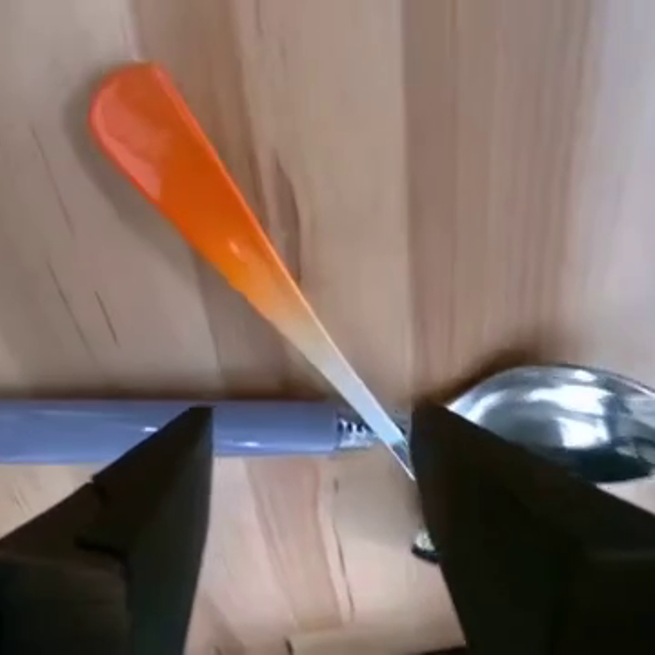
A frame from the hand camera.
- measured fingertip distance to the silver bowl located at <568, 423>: 80 millimetres
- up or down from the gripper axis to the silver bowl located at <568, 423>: down
